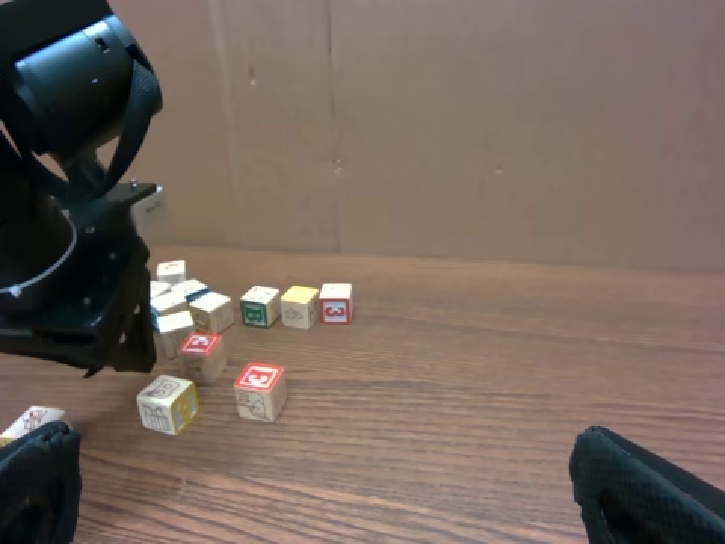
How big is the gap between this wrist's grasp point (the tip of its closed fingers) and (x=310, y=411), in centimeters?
29.6

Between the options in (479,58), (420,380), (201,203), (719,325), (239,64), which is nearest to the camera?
(420,380)

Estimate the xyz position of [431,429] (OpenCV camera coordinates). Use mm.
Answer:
(50, 115, 359)

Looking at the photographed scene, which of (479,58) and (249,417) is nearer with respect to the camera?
(249,417)

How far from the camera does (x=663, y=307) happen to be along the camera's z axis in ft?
1.662

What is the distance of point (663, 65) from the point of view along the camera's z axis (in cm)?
49.5

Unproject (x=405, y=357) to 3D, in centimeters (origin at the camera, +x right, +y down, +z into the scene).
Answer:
(3.8, 7.6, 44.1)

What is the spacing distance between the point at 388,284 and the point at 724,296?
348 millimetres

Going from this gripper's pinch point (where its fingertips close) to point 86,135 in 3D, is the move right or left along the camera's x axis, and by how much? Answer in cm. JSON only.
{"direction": "left", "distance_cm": 12.4}

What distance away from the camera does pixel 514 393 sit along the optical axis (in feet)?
1.291

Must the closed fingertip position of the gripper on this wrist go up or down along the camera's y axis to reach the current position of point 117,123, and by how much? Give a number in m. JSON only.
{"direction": "up", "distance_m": 0.107}

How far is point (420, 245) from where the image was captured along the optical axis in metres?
0.627

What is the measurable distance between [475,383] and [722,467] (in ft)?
0.542

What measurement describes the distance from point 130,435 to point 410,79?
0.447 m

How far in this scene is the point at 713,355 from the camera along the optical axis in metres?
0.431

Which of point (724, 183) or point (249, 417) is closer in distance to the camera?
point (249, 417)

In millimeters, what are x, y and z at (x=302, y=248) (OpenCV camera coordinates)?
(-82, -32, 664)

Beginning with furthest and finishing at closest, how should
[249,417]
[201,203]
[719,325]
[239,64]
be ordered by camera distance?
[201,203], [239,64], [719,325], [249,417]

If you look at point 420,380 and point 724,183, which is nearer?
point 420,380

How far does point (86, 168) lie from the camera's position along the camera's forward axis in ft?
0.798

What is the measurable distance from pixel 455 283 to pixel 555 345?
0.478 feet

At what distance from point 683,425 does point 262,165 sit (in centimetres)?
50.9

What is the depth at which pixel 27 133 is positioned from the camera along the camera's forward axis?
0.693 feet

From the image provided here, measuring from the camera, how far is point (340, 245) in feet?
2.133

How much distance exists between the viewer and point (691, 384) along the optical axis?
1.303ft

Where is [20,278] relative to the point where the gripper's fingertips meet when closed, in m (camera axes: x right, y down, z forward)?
(-0.164, -0.031, 0.138)

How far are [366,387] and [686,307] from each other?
344 millimetres
